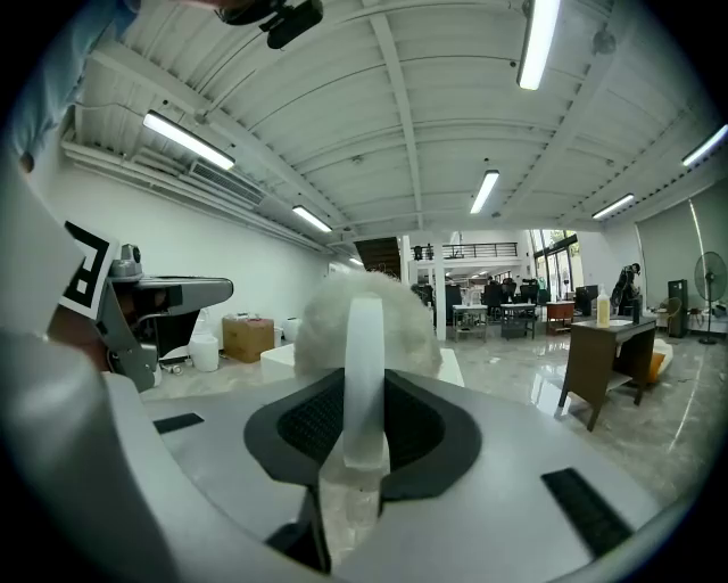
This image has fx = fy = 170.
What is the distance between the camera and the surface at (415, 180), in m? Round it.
About 2.29 metres from the camera.
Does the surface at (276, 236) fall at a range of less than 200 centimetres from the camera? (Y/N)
N
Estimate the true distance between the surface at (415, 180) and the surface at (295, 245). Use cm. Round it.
360 centimetres or so.
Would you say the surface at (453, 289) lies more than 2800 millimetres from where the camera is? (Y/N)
Y
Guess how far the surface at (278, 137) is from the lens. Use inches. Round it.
It's about 61 inches away.
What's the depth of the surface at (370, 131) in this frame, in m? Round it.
Its depth is about 1.60 metres.
